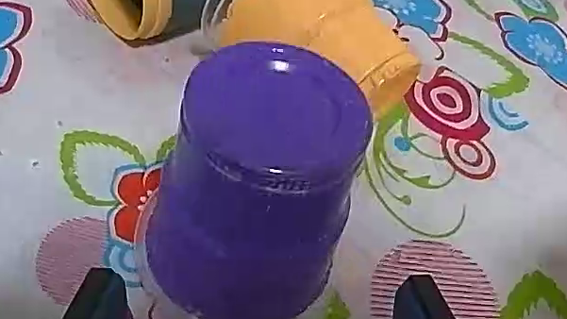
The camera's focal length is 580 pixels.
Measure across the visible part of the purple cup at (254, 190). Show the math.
True size ≈ 5.5 cm
Endpoints: (165, 162), (347, 221)
Size in pixels = √((347 - 165)² + (221 - 162)²) = 191 px
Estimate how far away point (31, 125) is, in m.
0.241
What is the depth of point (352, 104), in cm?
16.0
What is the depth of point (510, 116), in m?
0.307
